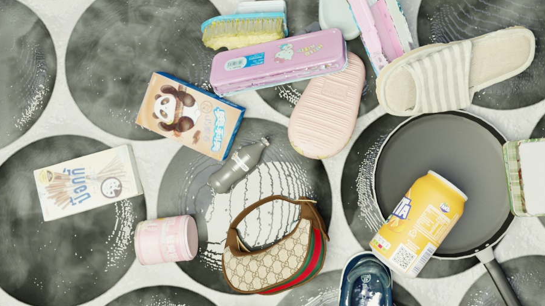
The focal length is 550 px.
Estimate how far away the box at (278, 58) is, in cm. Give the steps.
Opposite edges: (210, 77), (346, 48)
Real span across the view ~ 21.3 cm
Apparent span = sqrt((346 - 210)**2 + (77 - 48)**2) = 139 px
Depth = focal length * real span / apparent span = 550 * 21.3 / 139 = 84.3 cm
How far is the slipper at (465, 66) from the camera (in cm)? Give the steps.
Opposite edges: (376, 92), (534, 57)
Real span across the view ~ 24.2 cm
Apparent span = sqrt((534 - 376)**2 + (92 - 57)**2) = 162 px
Depth = focal length * real span / apparent span = 550 * 24.2 / 162 = 82.2 cm
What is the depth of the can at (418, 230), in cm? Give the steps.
Opposite edges: (449, 181), (386, 266)
Real span across the view ~ 15.0 cm
Apparent span = sqrt((449 - 386)**2 + (266 - 181)**2) = 106 px
Depth = focal length * real span / apparent span = 550 * 15.0 / 106 = 77.8 cm
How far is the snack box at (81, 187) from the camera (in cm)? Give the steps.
Opposite edges: (38, 196), (136, 168)
Real span across the view ~ 15.9 cm
Apparent span = sqrt((136 - 38)**2 + (196 - 168)**2) = 102 px
Depth = focal length * real span / apparent span = 550 * 15.9 / 102 = 85.7 cm
